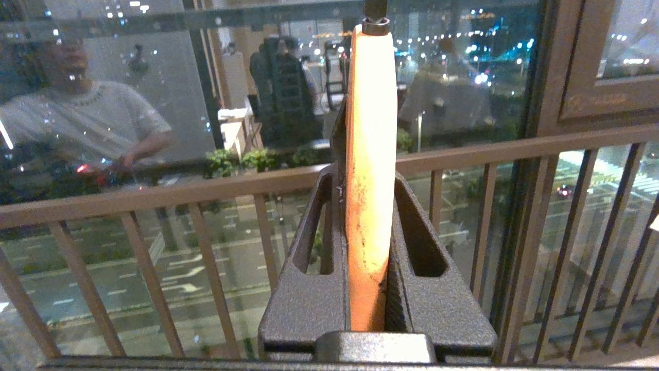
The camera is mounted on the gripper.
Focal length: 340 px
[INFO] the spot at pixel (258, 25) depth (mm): 615
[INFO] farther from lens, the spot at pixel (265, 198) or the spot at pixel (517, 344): spot at pixel (517, 344)
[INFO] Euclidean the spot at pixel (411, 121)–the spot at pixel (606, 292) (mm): 854
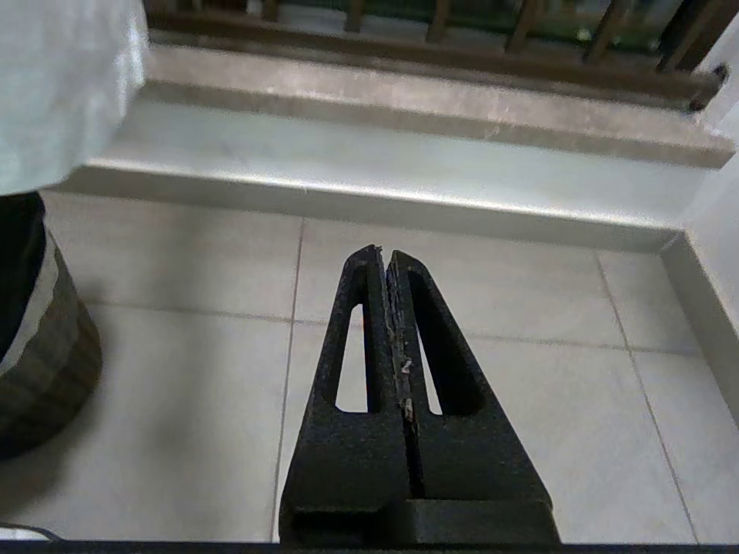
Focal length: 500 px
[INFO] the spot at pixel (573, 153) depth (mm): 851
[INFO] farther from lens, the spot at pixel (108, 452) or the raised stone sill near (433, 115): raised stone sill near (433, 115)
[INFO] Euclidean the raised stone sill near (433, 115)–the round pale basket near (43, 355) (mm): 607
